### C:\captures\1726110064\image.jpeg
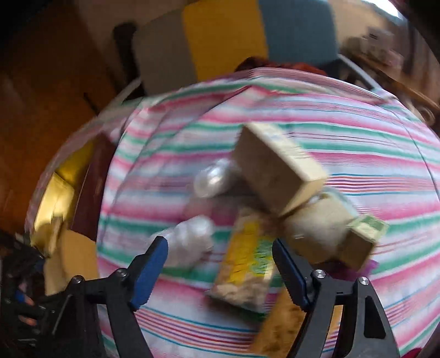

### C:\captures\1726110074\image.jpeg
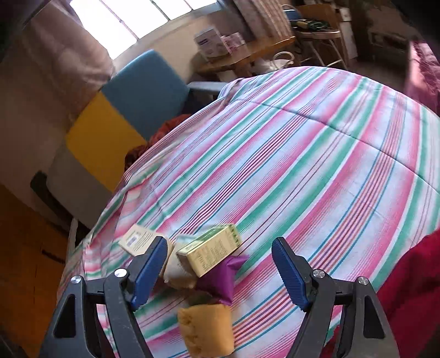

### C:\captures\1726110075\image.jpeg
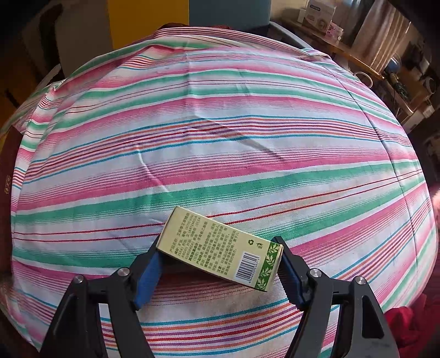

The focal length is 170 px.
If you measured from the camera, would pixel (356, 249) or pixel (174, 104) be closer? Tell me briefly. Pretty sure it's pixel (356, 249).
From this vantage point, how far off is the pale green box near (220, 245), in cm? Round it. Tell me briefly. I'd estimate 9 cm.
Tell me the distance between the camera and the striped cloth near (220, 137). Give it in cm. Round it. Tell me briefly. Somewhere near 16 cm.
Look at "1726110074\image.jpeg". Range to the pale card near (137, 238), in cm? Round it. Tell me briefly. Depth: 24 cm.
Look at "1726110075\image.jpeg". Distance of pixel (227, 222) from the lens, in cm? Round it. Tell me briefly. Depth: 13 cm.
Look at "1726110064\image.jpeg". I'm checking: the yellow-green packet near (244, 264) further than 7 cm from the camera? Yes
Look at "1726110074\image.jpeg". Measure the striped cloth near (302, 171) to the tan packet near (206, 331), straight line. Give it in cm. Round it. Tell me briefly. Approximately 24 cm.
